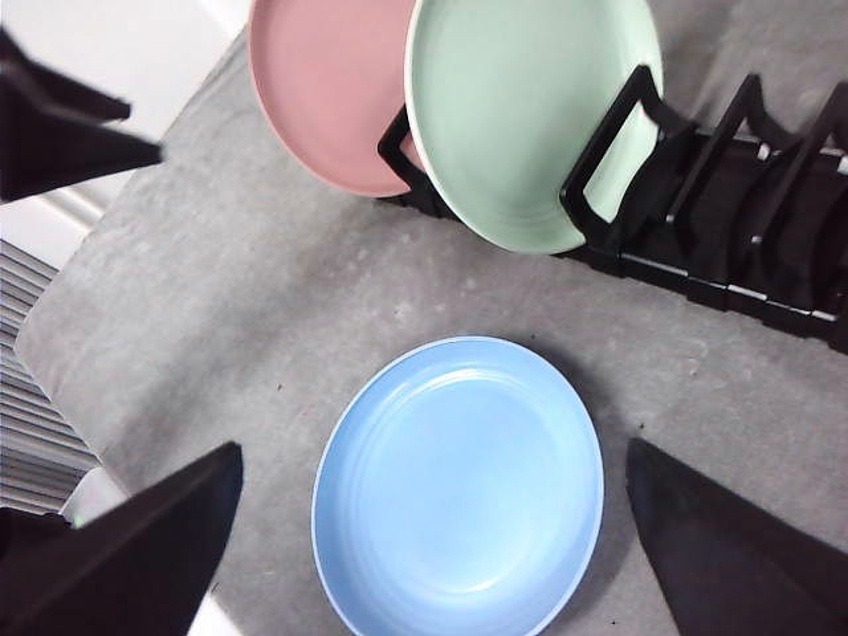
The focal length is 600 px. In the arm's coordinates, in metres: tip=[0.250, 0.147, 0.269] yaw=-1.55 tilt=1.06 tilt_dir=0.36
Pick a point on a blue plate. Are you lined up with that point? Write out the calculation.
Blue plate: at (457, 484)
Where the gripper would land if lowered straight down: (683, 618)
Offset right in the picture ≈ -0.118 m
Offset up in the picture ≈ 0.082 m
Picture right, in the arm's axes = (cos(yaw), sin(yaw)) = (cos(-1.55), sin(-1.55)) = (0.021, -1.000)
Picture up, in the arm's axes = (-sin(yaw), cos(yaw)) = (1.000, 0.021)
Move = offset right · picture right + offset up · picture up = -0.118 · (0.021, -1.000) + 0.082 · (1.000, 0.021) = (0.080, 0.120) m
New position = tip + move = (0.250, 0.147) + (0.080, 0.120) = (0.330, 0.267) m
Length of the move = √(0.080² + 0.120²) = 0.144 m
Lined up (within 0.02 m)? 0.144 ≥ 0.02, so no
